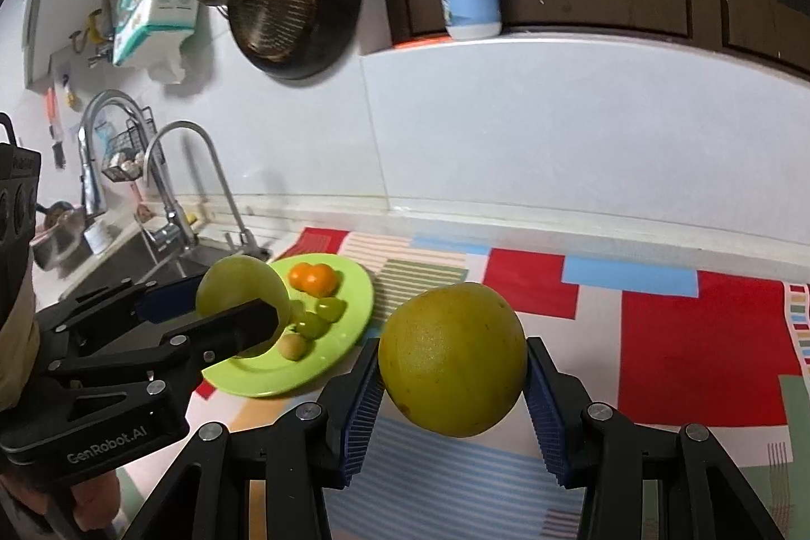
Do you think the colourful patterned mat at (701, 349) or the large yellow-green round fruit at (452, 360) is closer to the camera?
the large yellow-green round fruit
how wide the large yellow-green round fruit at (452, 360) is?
4.5 cm
